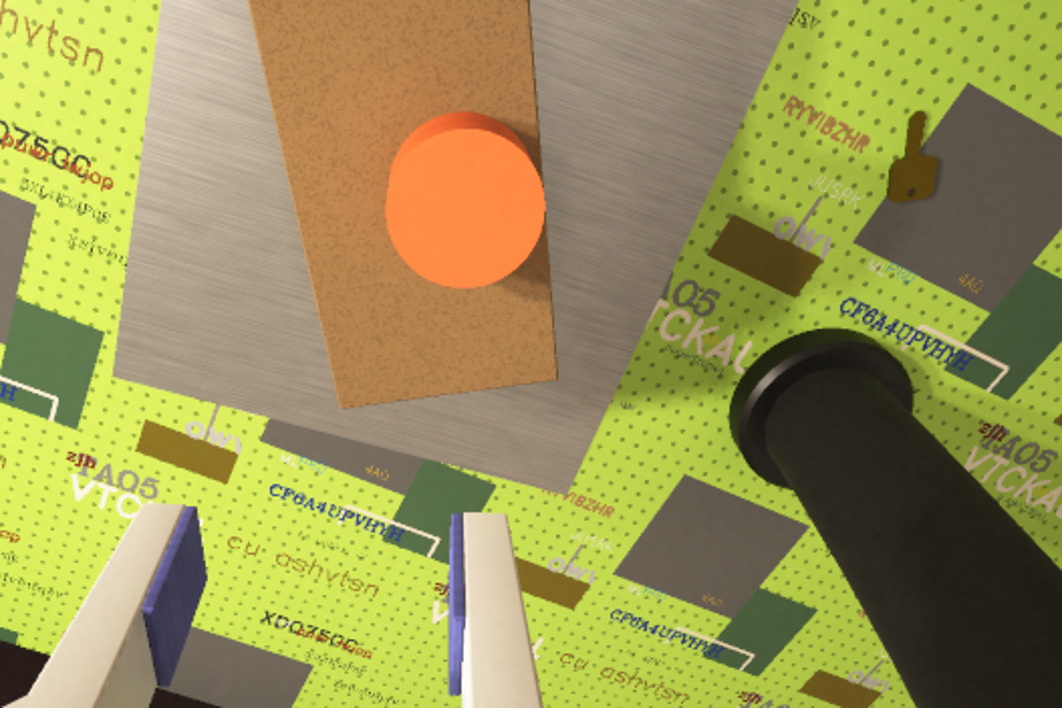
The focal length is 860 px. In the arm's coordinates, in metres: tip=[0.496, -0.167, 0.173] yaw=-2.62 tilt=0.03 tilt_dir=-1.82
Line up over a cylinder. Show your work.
Cylinder: at (464, 200)
Going straight down, the gripper lands at: (382, 197)
Offset right in the picture ≈ 0.029 m
Offset up in the picture ≈ 0.008 m
Picture right, in the arm's axes = (cos(yaw), sin(yaw)) = (cos(-2.62), sin(-2.62)) = (-0.867, -0.498)
Picture up, in the arm's axes = (-sin(yaw), cos(yaw)) = (0.498, -0.867)
Move = offset right · picture right + offset up · picture up = 0.029 · (-0.867, -0.498) + 0.008 · (0.498, -0.867) = (-0.021, -0.021) m
Target = tip + move = (0.496, -0.167) + (-0.021, -0.021) = (0.475, -0.188) m
Length of the move = √((-0.021)² + (-0.021)²) = 0.030 m
Lined up before moving (within 0.02 m)? 0.030 ≥ 0.02, so no
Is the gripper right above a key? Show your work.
Key: at (911, 166)
Going straight down, the gripper lands at: (382, 197)
Offset right in the picture ≈ 0.242 m
Offset up in the picture ≈ -0.006 m (as if seen from straight overhead; perspective puts the point's pixel above the landing spot)
Picture right, in the arm's axes = (cos(yaw), sin(yaw)) = (cos(-2.62), sin(-2.62)) = (-0.867, -0.498)
Picture up, in the arm's axes = (-sin(yaw), cos(yaw)) = (0.498, -0.867)
Move = offset right · picture right + offset up · picture up = 0.242 · (-0.867, -0.498) + (-0.006) · (0.498, -0.867) = (-0.213, -0.115) m
Target = tip + move = (0.496, -0.167) + (-0.213, -0.115) = (0.283, -0.282) m
Length of the move = √((-0.213)² + (-0.115)²) = 0.242 m
Lined up (within 0.02 m)? 0.242 ≥ 0.02, so no
